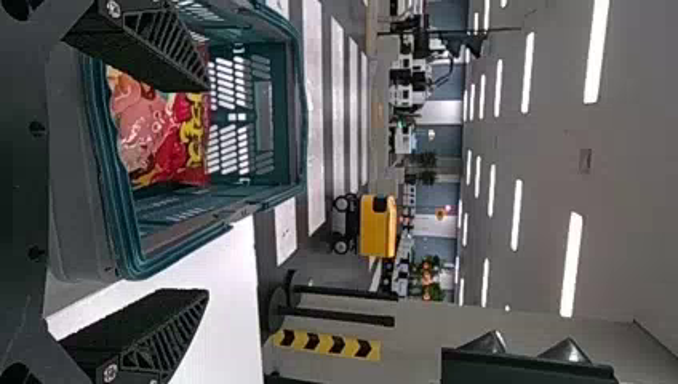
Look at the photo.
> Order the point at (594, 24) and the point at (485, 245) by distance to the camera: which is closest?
I'd say the point at (594, 24).
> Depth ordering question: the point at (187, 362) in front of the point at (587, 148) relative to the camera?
Yes
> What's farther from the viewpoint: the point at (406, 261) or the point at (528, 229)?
The point at (406, 261), it's more distant.
